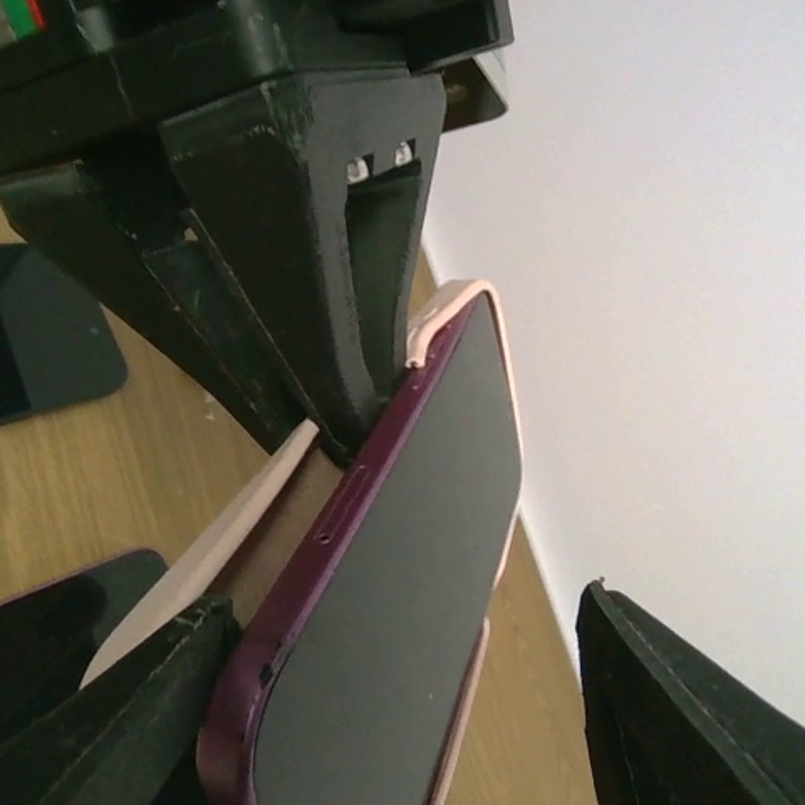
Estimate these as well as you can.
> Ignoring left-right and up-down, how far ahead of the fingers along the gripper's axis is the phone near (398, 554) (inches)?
approximately 0.6in
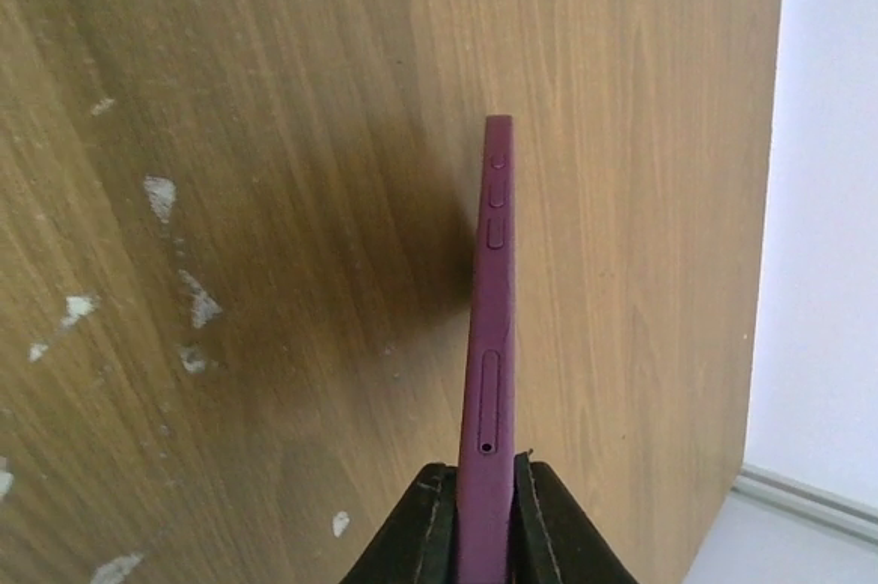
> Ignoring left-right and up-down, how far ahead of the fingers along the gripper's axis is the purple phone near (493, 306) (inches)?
approximately 1.0in
